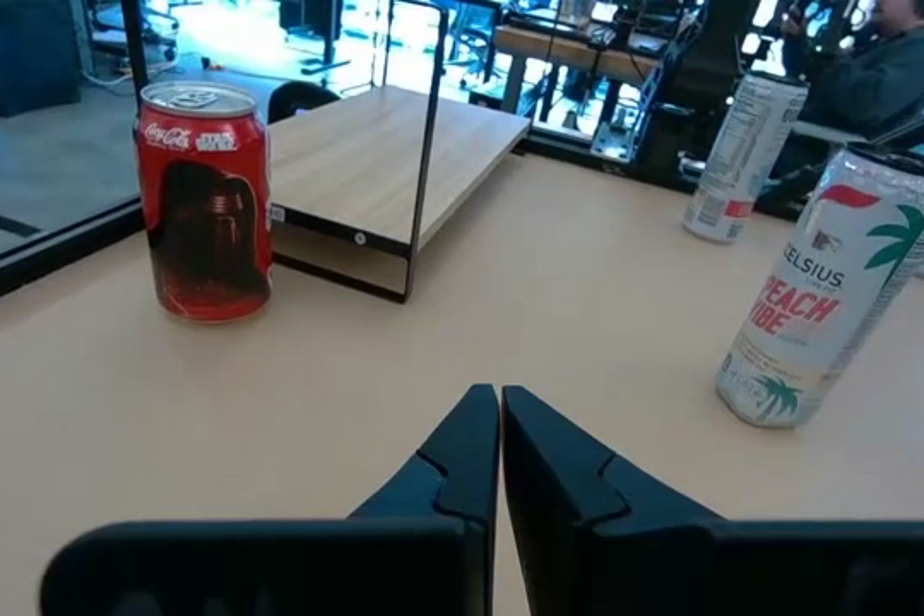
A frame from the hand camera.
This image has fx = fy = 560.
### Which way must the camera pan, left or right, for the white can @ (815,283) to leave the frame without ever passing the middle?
left

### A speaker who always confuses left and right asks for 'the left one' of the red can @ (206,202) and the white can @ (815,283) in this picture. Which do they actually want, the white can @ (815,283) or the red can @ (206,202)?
the white can

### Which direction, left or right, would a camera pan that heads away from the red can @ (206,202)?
right

